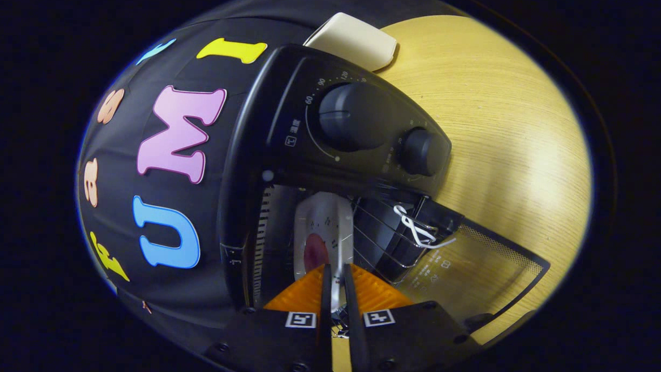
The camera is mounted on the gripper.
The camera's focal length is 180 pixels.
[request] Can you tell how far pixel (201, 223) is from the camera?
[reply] It's 51.7 cm away.
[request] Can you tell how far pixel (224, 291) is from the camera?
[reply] It's 55.9 cm away.
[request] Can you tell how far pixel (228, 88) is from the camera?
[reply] It's 46.6 cm away.
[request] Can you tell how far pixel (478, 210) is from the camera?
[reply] It's 13.0 cm away.
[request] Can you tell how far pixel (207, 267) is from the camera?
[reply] It's 53.5 cm away.
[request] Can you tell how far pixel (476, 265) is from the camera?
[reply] It's 11.3 cm away.
